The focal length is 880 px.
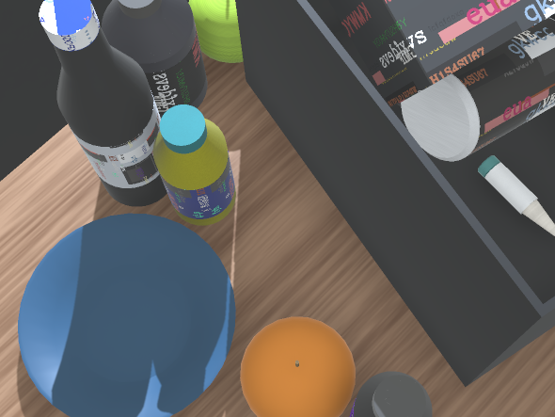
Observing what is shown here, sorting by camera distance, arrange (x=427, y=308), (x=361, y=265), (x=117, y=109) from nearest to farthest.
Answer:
(x=117, y=109) < (x=427, y=308) < (x=361, y=265)

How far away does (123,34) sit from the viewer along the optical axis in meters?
0.618

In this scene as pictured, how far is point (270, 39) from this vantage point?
58.9 centimetres

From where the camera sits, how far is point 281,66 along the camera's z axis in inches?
23.70

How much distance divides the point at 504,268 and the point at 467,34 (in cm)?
13.5

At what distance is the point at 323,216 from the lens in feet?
2.242

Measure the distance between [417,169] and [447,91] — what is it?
0.102m

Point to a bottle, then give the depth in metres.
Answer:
(158, 39), 0.618 metres

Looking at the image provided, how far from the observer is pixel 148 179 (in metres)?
0.649

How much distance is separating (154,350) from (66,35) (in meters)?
0.262

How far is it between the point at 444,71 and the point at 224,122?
0.271 metres

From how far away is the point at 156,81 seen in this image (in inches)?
25.62

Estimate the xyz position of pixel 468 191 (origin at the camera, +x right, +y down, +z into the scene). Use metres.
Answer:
(0.150, -0.013, 0.684)

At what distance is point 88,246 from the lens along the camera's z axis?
2.182ft

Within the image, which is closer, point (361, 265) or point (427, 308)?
point (427, 308)

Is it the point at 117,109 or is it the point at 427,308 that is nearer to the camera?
the point at 117,109

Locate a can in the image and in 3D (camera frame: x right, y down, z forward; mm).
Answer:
[495, 92], at (138, -74, 556)

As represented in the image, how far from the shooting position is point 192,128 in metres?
0.572

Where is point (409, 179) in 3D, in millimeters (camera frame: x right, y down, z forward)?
(74, -16, 492)

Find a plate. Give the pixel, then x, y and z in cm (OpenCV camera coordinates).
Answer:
(126, 321), at (-11.3, 8.4, 65.5)
